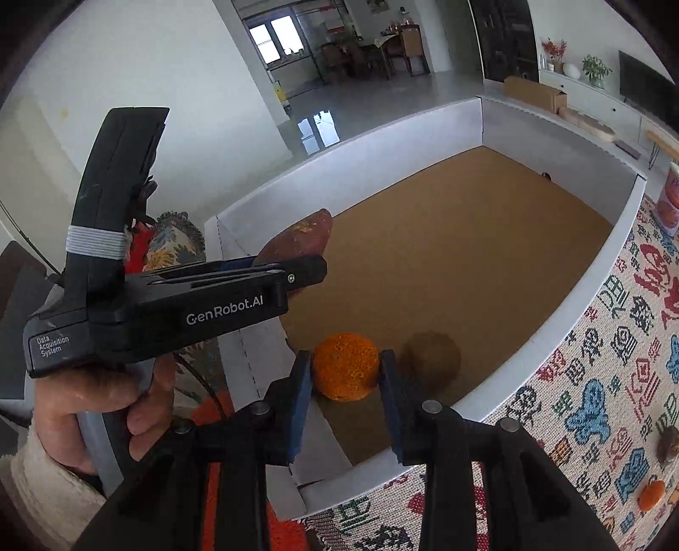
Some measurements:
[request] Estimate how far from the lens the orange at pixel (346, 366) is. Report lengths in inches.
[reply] 4.6 inches
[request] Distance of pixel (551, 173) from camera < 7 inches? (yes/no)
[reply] no
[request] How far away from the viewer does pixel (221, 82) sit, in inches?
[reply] 44.8 inches
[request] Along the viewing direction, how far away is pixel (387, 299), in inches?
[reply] 10.1 inches
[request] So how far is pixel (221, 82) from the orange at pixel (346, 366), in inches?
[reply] 74.4 inches
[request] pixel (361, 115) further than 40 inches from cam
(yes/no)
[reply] yes
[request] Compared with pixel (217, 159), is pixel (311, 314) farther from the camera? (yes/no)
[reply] no
